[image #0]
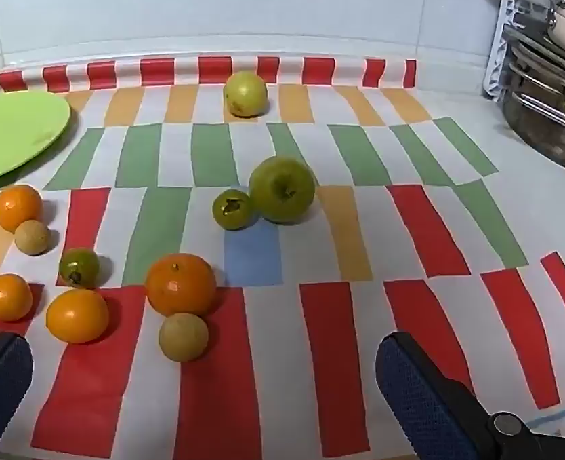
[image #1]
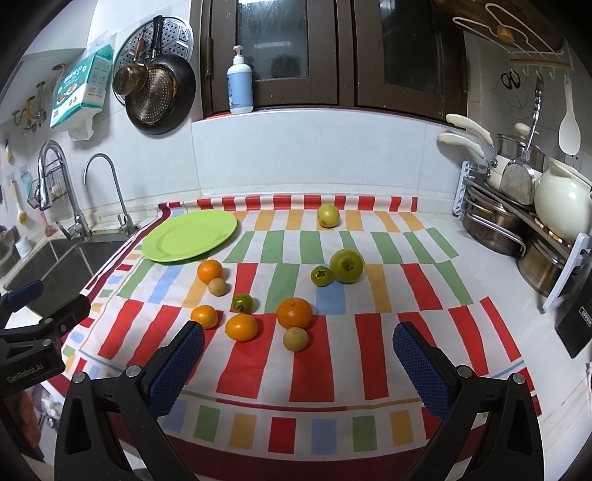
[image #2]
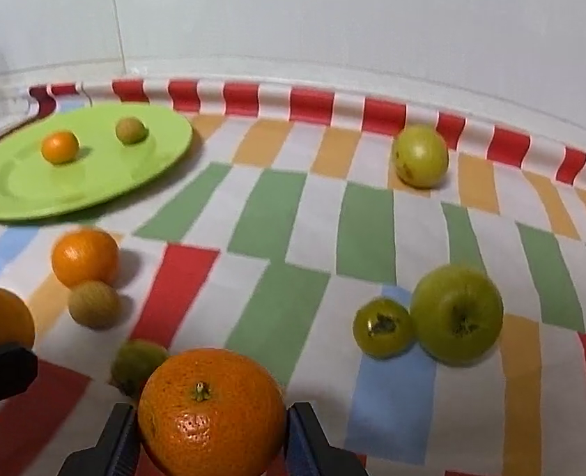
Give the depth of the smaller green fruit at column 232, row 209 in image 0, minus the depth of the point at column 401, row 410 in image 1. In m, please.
0.127 meters.
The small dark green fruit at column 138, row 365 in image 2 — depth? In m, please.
About 0.171 meters.
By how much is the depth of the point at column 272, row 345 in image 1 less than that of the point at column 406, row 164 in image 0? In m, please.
0.157 meters.
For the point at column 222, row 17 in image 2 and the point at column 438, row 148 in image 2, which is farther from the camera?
The point at column 222, row 17 in image 2.
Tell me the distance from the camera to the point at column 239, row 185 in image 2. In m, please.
About 0.338 meters.
